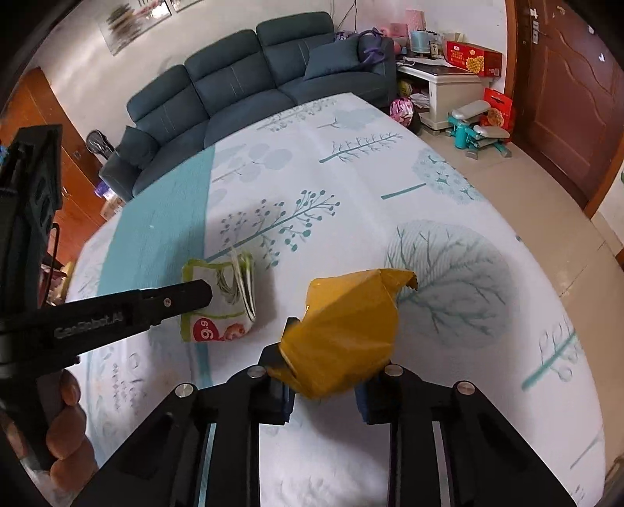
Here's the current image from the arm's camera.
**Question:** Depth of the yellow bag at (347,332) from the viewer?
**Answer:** around 8.6 cm

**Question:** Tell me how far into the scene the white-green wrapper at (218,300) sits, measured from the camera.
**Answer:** around 15.0 cm

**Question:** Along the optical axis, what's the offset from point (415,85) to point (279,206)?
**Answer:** around -105.2 cm

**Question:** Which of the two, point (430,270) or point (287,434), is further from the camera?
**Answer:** point (430,270)

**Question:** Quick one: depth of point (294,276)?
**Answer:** around 16.5 cm

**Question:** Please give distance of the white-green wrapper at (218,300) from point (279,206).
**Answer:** around 9.8 cm

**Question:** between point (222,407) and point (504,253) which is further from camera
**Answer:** point (504,253)

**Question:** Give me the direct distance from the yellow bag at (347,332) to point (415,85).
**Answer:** around 189.8 cm

